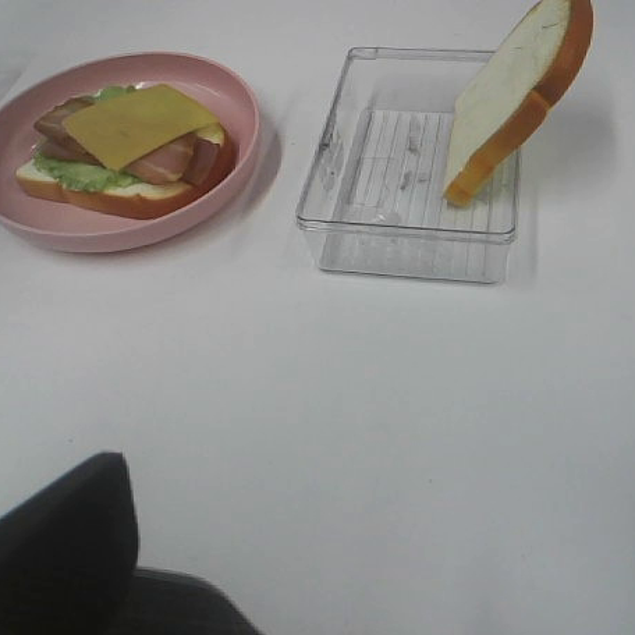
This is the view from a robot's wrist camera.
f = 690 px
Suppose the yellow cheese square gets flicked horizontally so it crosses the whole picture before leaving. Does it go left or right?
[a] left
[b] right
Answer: b
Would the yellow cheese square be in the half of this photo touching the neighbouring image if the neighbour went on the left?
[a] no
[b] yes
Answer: b
